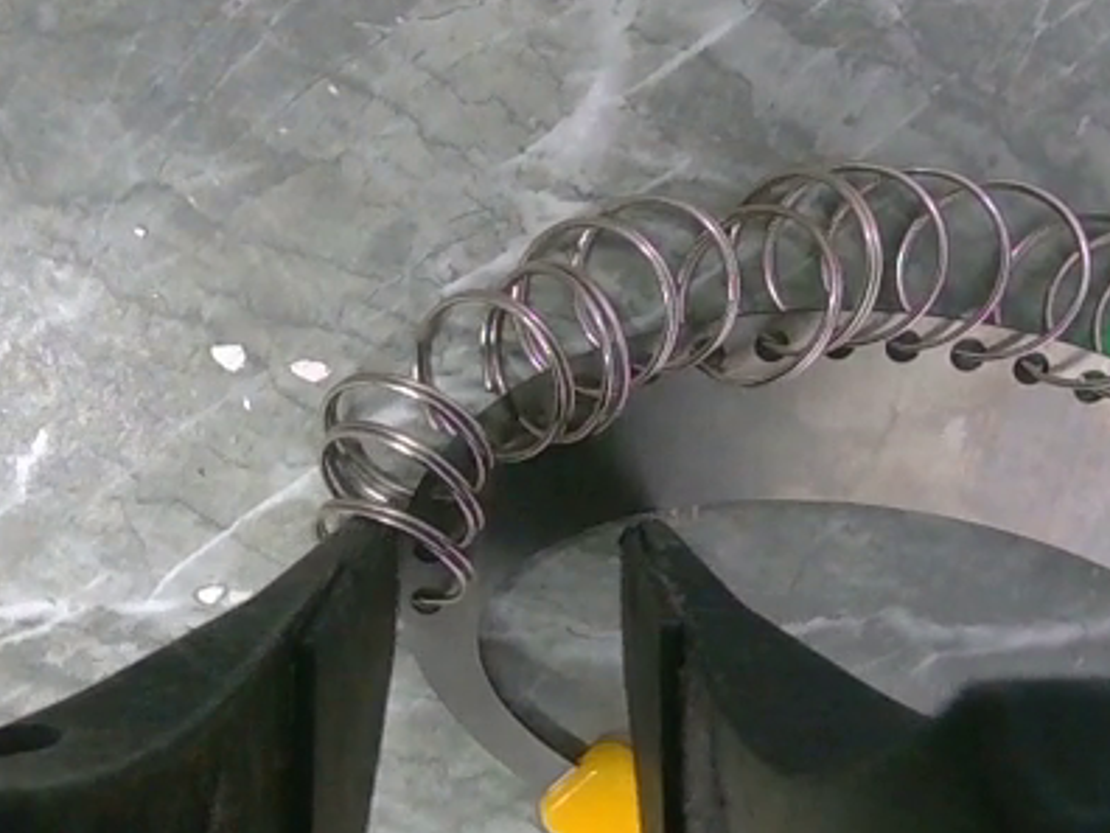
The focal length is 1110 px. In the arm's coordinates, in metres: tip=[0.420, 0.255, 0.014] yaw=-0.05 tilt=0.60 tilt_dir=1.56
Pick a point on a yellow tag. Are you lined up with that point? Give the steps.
Yellow tag: pixel (590, 809)
Going straight down, the gripper lands at: (528, 519)
Error right in the image ≈ 0.009 m
Error up in the image ≈ -0.046 m
Image right, in the arm's axes = (cos(yaw), sin(yaw)) = (cos(-0.05), sin(-0.05)) = (0.999, -0.050)
Image up, in the arm's axes = (-sin(yaw), cos(yaw)) = (0.050, 0.999)
Move = error right × image right + error up × image up = 0.009 × (0.999, -0.050) + (-0.046) × (0.050, 0.999) = (0.007, -0.046) m
New position = tip + move = (0.420, 0.255) + (0.007, -0.046) = (0.427, 0.209) m
Length of the move = √(0.007² + (-0.046)²) = 0.047 m
Lined up (within 0.02 m)? 0.047 ≥ 0.02, so no
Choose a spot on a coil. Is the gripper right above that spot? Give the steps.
Coil: pixel (845, 256)
Going straight down, the gripper lands at: (528, 519)
Error right in the image ≈ 0.041 m
Error up in the image ≈ 0.036 m
Image right, in the arm's axes = (cos(yaw), sin(yaw)) = (cos(-0.05), sin(-0.05)) = (0.999, -0.050)
Image up, in the arm's axes = (-sin(yaw), cos(yaw)) = (0.050, 0.999)
Move = error right × image right + error up × image up = 0.041 × (0.999, -0.050) + 0.036 × (0.050, 0.999) = (0.043, 0.034) m
New position = tip + move = (0.420, 0.255) + (0.043, 0.034) = (0.463, 0.289) m
Length of the move = √(0.043² + 0.034²) = 0.055 m
Lined up (within 0.02 m)? 0.055 ≥ 0.02, so no
